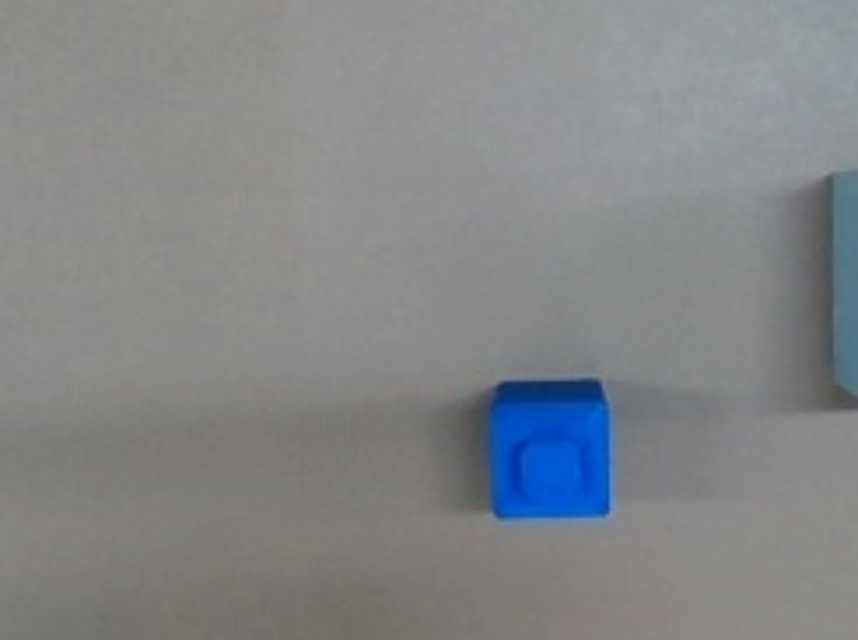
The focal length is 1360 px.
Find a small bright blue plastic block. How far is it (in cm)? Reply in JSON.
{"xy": [548, 428], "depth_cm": 52.3}
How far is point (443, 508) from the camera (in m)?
0.598
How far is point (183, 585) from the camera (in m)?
0.606
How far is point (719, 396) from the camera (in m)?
0.588
